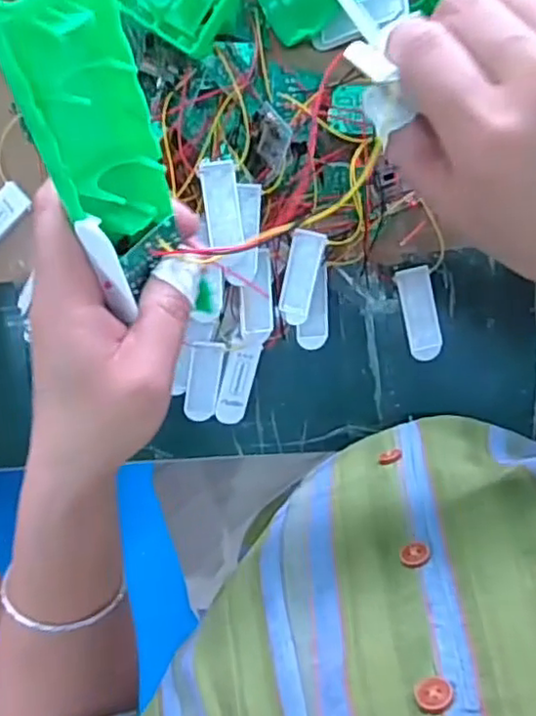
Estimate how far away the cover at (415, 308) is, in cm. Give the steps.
Edge pixels: (409, 268), (428, 362)
Actual size ≈ 6.0 cm
Apparent size = sqrt((428 - 409)^2 + (362 - 268)^2) = 96 px
Focal length ≈ 650 px
Depth = focal length * actual size / apparent size = 650 * 6.0 / 96 = 40.6 cm
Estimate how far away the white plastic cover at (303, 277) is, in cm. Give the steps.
Edge pixels: (311, 231), (292, 326)
Actual size ≈ 6.0 cm
Apparent size = sqrt((311 - 292)^2 + (326 - 231)^2) = 97 px
Depth = focal length * actual size / apparent size = 650 * 6.0 / 97 = 40.2 cm
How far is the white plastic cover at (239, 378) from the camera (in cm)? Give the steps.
Edge pixels: (247, 342), (226, 424)
Actual size ≈ 5.5 cm
Apparent size = sqrt((247 - 226)^2 + (424 - 342)^2) = 85 px
Depth = focal length * actual size / apparent size = 650 * 5.5 / 85 = 42.1 cm
